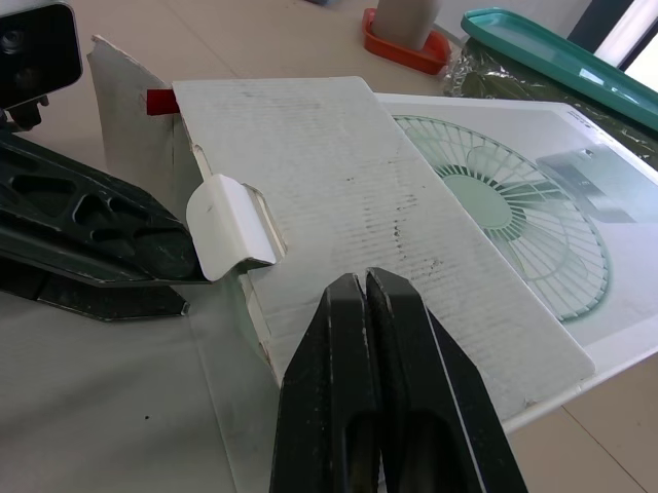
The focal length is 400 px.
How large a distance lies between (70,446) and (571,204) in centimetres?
20.8

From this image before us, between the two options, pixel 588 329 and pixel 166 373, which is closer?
pixel 588 329

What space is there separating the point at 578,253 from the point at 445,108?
0.306ft

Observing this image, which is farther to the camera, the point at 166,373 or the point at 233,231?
the point at 166,373

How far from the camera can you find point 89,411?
14.2 cm

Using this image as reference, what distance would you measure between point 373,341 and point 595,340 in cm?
8.9

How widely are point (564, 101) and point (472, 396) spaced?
362 millimetres

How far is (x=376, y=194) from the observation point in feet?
0.442

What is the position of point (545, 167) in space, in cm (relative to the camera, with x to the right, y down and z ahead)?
(9.8, -3.8, 18.3)

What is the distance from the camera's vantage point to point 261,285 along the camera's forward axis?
102mm

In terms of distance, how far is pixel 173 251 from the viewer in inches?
4.58

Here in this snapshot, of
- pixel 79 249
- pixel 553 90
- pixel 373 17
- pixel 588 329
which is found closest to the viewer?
pixel 79 249

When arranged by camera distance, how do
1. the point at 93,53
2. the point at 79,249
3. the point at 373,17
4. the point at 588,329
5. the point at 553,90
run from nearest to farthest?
the point at 79,249 → the point at 588,329 → the point at 93,53 → the point at 553,90 → the point at 373,17

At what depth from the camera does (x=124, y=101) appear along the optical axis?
0.512 ft

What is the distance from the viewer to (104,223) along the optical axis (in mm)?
103

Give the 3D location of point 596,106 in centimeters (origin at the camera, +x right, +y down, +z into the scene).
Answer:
(22.0, -11.9, 32.9)

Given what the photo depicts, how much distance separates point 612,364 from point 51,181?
0.532 ft

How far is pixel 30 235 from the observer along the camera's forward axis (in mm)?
93

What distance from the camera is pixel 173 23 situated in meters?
0.358

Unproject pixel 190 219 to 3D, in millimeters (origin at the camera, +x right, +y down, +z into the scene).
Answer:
(-39, -9, 114)

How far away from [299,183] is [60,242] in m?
0.068

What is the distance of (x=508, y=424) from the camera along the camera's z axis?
3.67 inches

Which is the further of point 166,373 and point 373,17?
point 373,17
